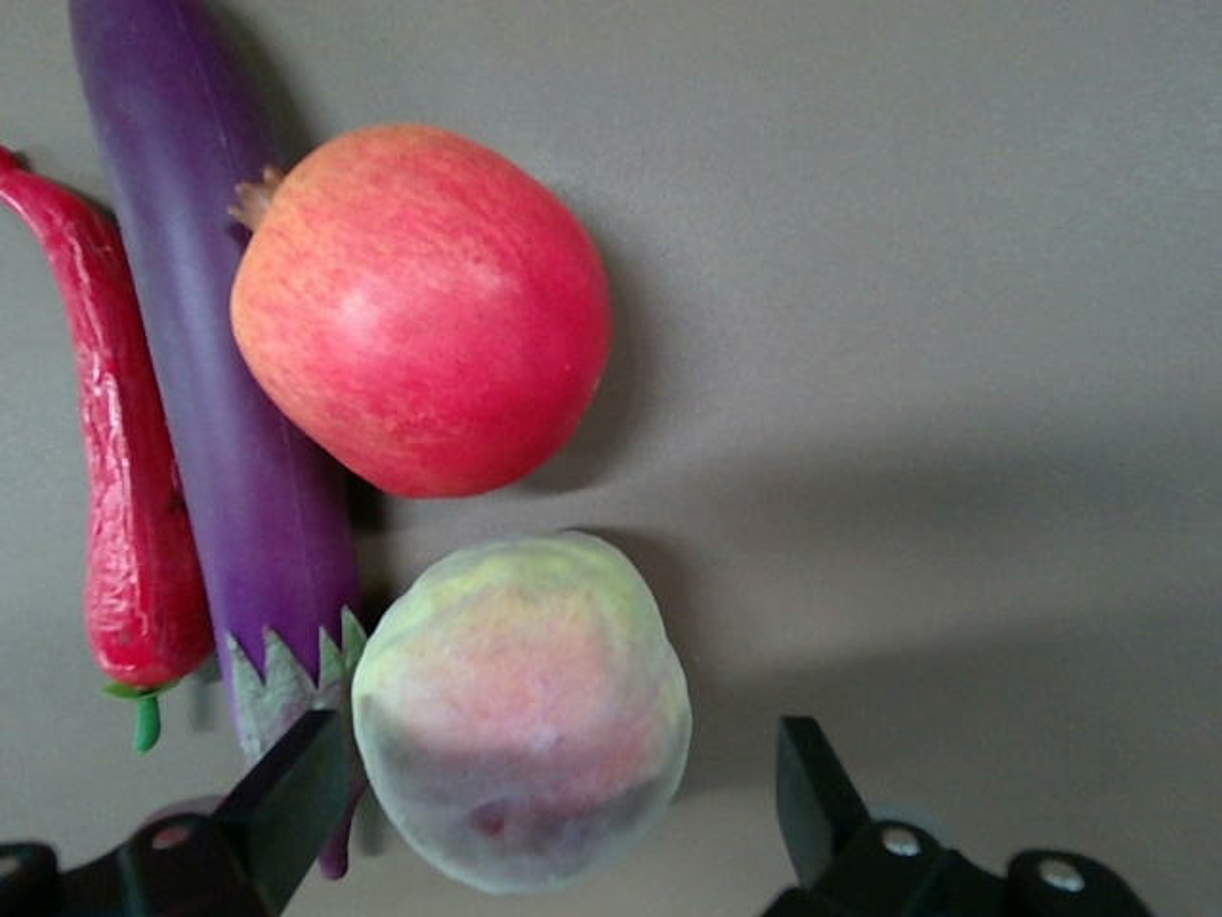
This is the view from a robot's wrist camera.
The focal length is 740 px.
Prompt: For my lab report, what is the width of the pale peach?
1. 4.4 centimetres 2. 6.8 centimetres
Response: 2

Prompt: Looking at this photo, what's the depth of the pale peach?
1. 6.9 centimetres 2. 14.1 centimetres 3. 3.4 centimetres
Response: 2

